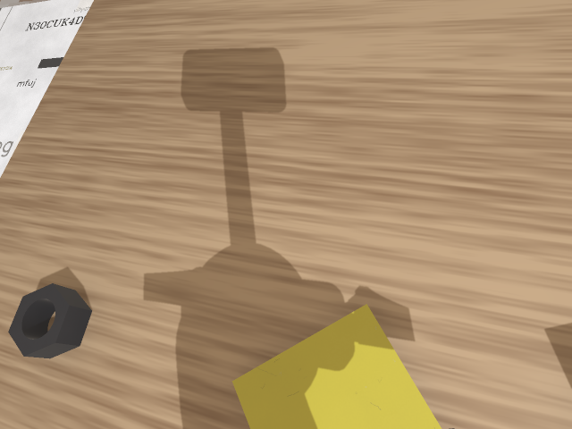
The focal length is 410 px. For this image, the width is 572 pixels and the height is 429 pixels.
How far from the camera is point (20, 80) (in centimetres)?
38.6

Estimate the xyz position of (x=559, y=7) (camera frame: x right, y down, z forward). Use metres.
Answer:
(0.173, -0.130, 0.256)

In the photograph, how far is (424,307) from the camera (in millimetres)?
210

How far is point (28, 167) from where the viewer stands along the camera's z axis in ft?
1.10

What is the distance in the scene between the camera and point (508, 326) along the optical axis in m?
0.20

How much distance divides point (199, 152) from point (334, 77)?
10.9cm

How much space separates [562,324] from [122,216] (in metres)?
0.27

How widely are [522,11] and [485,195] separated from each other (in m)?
0.13

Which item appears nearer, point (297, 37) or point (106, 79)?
point (297, 37)

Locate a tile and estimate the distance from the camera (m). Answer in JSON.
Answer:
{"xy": [335, 382], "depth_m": 0.200}

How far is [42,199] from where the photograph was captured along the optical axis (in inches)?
12.44

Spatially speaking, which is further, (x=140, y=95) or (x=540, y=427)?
(x=140, y=95)

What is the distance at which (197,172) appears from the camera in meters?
0.28

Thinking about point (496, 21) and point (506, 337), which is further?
point (496, 21)

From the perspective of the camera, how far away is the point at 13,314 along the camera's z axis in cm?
28.1

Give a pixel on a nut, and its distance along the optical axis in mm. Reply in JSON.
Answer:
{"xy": [39, 317], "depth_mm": 264}

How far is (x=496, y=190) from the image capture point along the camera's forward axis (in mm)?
223

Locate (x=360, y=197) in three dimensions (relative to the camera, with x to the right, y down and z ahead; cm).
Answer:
(4.5, -1.0, 24.3)

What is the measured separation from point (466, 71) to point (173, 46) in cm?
23.2
